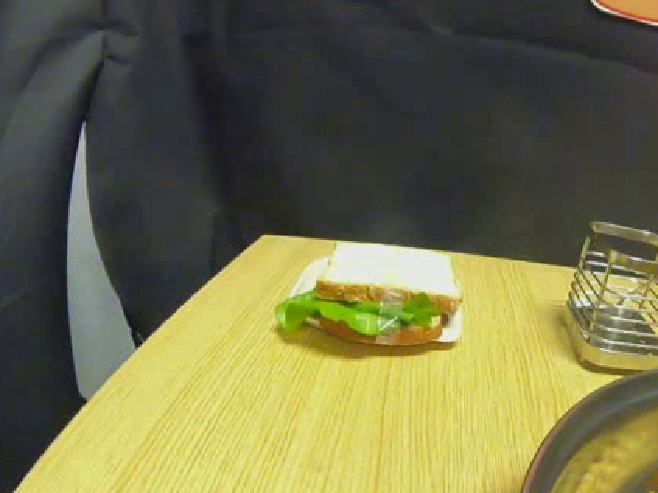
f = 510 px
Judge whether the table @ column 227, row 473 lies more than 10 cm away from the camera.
yep

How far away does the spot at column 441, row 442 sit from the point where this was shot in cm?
The camera is 25.2 cm from the spot at column 441, row 442.

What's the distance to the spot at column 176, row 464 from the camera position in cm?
Its depth is about 23.0 cm.

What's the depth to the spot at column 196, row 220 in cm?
It's 75.2 cm away.

